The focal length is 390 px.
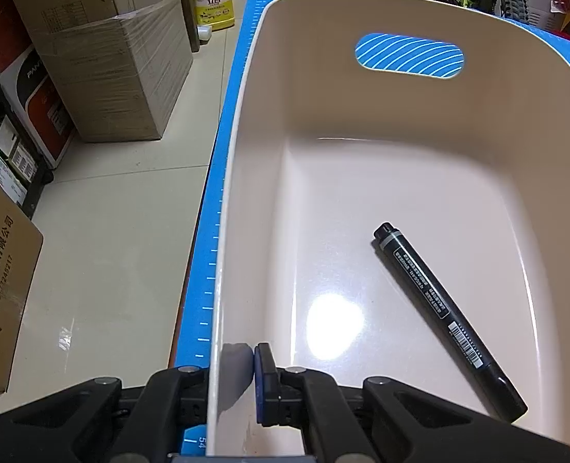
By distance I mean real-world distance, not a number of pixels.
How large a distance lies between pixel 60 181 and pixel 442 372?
3.231 ft

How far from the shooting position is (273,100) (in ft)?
0.723

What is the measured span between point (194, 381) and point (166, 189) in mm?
807

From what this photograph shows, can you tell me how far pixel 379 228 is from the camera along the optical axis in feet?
0.791

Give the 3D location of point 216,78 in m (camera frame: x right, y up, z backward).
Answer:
(-0.195, 0.463, -1.076)

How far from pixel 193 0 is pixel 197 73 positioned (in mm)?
276

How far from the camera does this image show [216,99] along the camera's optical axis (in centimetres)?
101.9

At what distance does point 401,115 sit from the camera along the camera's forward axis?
0.908ft

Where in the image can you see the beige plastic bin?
(501, 94)

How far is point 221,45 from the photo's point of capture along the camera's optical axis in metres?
1.187

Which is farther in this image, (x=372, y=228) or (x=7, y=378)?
(x=7, y=378)

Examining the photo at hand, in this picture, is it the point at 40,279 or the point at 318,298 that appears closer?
the point at 318,298

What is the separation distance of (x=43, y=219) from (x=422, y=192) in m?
0.880

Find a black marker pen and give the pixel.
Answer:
(447,313)

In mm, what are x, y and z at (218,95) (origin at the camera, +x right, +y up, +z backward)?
(-180, 389, -1029)

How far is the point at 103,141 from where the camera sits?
3.109 feet

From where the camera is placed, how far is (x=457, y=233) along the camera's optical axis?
0.815 ft

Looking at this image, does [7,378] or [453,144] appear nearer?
[453,144]

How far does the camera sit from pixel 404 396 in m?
0.083
